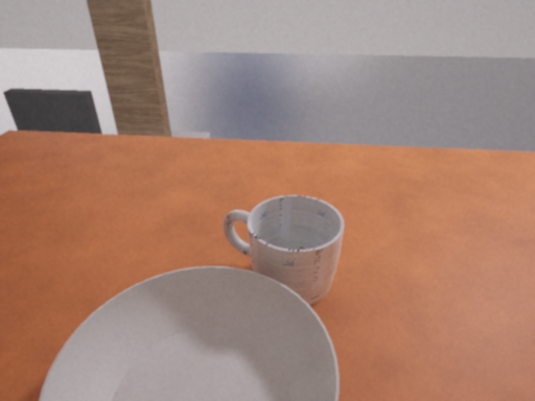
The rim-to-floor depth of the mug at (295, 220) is 0.053 m.
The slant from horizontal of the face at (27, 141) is 0 degrees.
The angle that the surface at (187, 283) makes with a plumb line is 21 degrees.
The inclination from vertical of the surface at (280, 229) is 5 degrees.
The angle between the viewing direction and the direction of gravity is 57 degrees.
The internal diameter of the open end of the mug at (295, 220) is 0.072 m.
